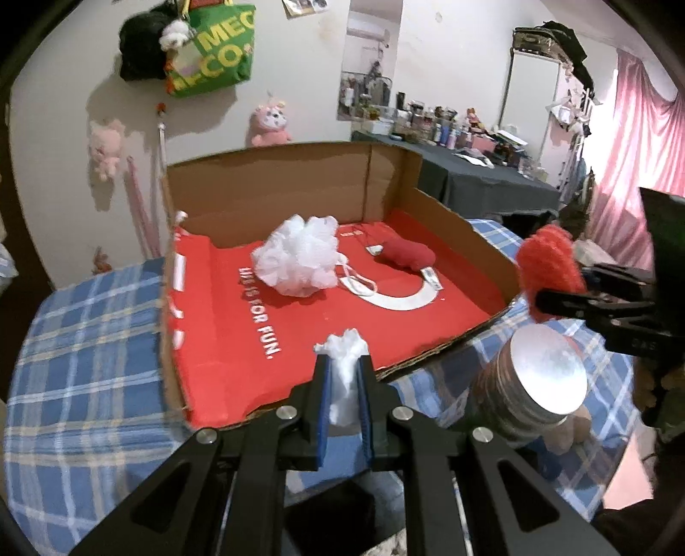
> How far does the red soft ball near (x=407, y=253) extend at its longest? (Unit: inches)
Roughly 2.9 in at its longest.
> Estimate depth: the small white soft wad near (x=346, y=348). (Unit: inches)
Around 4.9 in.
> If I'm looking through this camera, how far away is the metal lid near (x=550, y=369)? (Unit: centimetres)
Depth: 9.5 cm.
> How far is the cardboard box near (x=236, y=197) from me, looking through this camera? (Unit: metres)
It's roughly 0.304 m from the lens.
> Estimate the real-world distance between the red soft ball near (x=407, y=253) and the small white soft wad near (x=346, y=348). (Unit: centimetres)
Around 24.1 cm.
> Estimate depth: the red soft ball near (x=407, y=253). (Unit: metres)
Estimated at 0.335 m.
